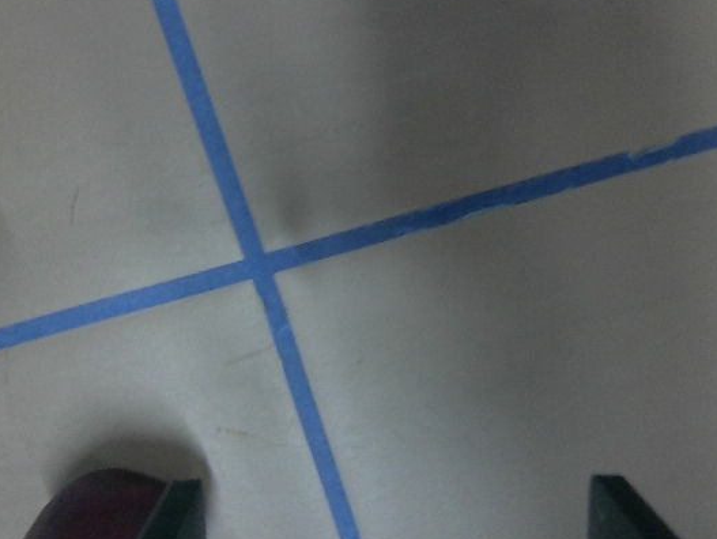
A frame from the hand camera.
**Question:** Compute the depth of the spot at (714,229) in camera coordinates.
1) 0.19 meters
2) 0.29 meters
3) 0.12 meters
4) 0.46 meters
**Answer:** 2

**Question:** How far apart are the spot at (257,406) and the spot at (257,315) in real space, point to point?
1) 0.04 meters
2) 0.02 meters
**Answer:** 1

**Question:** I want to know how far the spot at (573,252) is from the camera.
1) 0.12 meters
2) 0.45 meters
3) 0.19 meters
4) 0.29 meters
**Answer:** 4

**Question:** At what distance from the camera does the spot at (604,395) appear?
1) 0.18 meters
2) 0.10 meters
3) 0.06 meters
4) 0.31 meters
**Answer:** 4

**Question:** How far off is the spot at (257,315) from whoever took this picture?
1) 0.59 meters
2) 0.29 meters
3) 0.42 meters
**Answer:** 2

